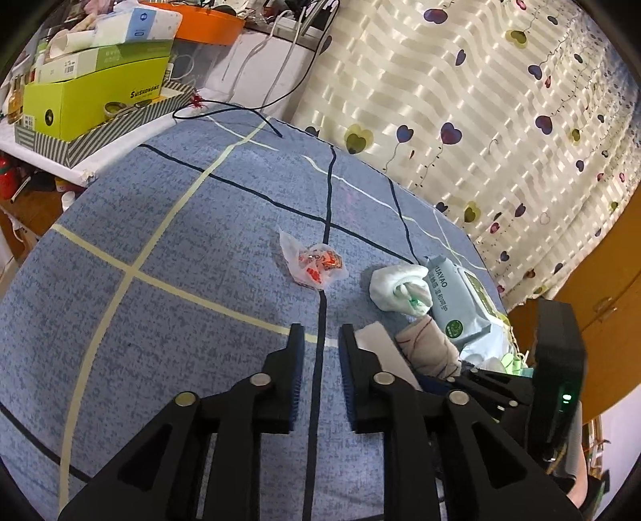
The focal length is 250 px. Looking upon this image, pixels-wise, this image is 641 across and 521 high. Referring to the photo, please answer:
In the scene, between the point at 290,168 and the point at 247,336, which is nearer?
the point at 247,336

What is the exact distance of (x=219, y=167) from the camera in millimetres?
276

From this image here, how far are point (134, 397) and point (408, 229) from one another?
46.7cm

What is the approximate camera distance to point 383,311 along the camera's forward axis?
265mm

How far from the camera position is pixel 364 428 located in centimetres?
6.8

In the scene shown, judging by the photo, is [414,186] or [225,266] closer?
[225,266]

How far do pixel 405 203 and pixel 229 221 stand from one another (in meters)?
0.417

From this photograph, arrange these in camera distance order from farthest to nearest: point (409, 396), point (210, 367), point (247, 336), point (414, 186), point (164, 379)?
point (414, 186), point (247, 336), point (210, 367), point (164, 379), point (409, 396)

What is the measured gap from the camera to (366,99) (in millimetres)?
467

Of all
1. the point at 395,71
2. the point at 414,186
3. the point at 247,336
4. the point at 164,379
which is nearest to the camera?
the point at 164,379

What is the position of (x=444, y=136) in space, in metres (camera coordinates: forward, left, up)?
(0.565, -0.358, 0.377)

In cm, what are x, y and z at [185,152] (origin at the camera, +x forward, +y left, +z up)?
(26.1, 17.3, 15.1)

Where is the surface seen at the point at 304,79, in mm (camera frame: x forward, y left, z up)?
(439, 33, 431)

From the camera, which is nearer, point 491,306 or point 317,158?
point 491,306

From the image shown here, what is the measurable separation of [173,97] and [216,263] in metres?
0.355

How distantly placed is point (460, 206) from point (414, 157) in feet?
0.806

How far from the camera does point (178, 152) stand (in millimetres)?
254

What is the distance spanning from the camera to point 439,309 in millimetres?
299

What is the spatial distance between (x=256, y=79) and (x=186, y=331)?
64.1 cm

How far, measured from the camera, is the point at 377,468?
148mm

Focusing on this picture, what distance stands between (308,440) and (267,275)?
143 millimetres

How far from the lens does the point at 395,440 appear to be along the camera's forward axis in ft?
0.168

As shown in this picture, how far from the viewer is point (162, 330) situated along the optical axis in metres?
0.142
